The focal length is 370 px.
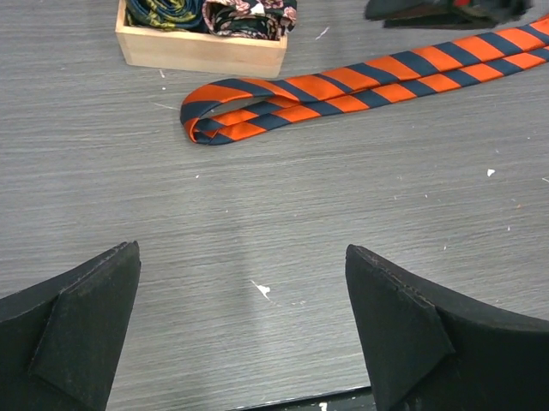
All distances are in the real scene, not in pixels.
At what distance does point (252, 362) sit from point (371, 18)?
1.031 feet

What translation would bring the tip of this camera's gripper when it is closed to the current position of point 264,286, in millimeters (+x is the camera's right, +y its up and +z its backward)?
(4, -58, -202)

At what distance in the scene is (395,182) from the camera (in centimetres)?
39.7

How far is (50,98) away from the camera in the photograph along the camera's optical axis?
355mm

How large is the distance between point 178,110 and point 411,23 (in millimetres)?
226

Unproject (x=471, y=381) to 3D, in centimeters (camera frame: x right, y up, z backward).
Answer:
(3.6, -3.2, -6.9)

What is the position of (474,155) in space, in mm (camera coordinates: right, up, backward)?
(218, 55, -419)

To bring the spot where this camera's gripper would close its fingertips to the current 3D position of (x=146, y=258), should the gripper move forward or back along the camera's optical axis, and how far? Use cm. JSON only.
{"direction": "forward", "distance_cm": 18.9}

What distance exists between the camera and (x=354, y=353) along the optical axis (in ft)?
1.154

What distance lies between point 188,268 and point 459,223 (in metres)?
0.281

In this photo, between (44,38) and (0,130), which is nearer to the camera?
(0,130)

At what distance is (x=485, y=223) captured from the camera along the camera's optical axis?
0.403 m

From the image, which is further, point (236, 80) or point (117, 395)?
point (236, 80)

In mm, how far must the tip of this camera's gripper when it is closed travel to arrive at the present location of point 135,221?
228

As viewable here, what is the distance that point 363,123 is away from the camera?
405 millimetres

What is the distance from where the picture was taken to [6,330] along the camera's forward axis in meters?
0.064

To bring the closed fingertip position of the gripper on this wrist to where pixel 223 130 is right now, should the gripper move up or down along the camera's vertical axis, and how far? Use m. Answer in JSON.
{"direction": "up", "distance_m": 0.094}

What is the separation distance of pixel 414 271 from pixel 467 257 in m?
0.060

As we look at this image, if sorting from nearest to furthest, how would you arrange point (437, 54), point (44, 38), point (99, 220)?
point (99, 220) → point (44, 38) → point (437, 54)

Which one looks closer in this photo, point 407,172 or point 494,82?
point 407,172

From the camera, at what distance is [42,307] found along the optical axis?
0.078 meters

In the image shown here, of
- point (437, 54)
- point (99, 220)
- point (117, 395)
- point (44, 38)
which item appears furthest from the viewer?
point (437, 54)

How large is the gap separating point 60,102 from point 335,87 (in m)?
0.282

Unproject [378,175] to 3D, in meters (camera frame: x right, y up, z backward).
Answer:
(0.108, 0.031, -0.395)

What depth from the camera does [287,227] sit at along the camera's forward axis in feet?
1.204

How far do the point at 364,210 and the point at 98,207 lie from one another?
0.858 feet

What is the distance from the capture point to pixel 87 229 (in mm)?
334
